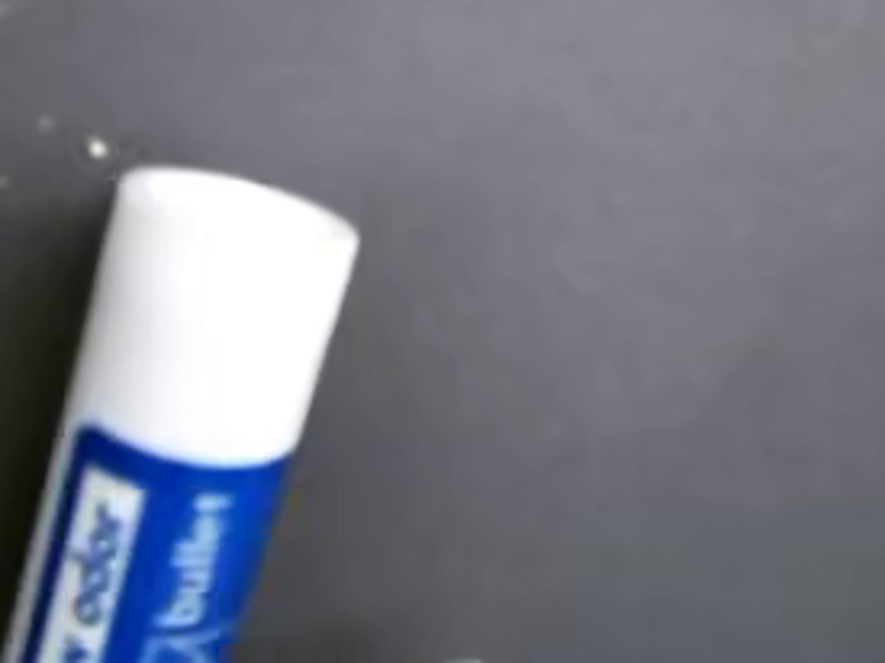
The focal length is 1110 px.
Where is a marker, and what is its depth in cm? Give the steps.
Position in the image: (220, 284)
Edge pixels: (32, 550), (243, 607)
Size in pixels = sqrt((243 - 32)**2 + (607 - 550)**2) = 219 px
Real size ~ 1.7 cm
Depth = focal length * real size / size in pixels = 1110 * 1.7 / 219 = 8.6 cm
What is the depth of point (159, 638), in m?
0.084
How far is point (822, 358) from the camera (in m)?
0.100
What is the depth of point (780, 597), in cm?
10.5
